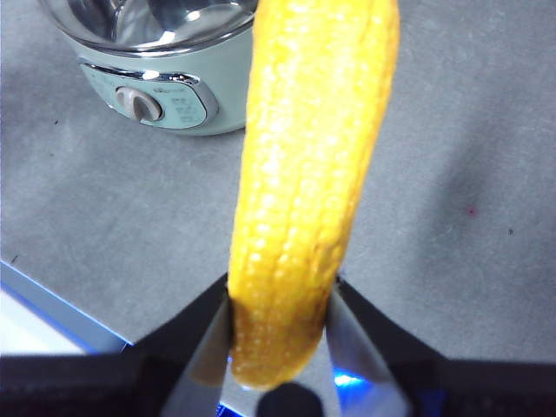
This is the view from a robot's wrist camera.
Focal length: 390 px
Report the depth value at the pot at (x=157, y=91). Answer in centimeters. Maybe 32.0 cm.
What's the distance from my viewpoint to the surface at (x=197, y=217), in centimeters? 39.1 cm, roughly.
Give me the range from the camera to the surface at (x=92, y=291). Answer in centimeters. Approximately 37.5 cm.
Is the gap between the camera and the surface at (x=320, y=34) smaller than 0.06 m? no
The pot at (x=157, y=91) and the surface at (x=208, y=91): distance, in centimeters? Approximately 4.1 cm.
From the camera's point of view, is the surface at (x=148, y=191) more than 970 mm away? no
